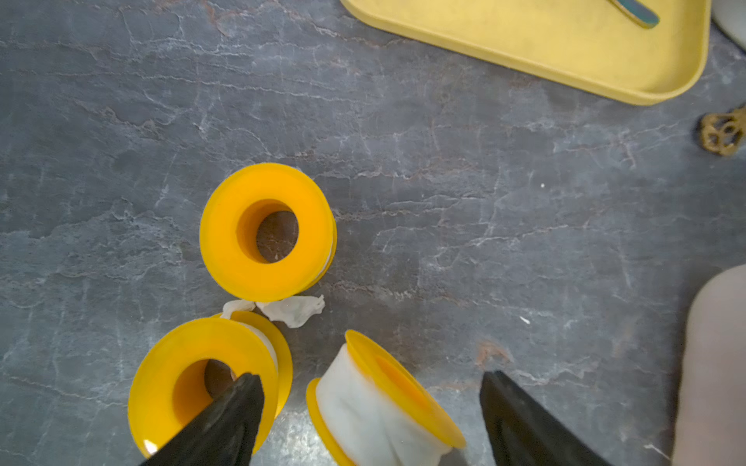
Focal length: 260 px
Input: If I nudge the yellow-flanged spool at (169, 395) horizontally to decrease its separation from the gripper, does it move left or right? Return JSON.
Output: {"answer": "right"}
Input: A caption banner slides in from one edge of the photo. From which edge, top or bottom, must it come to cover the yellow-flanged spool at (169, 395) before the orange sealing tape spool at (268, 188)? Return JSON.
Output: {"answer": "bottom"}
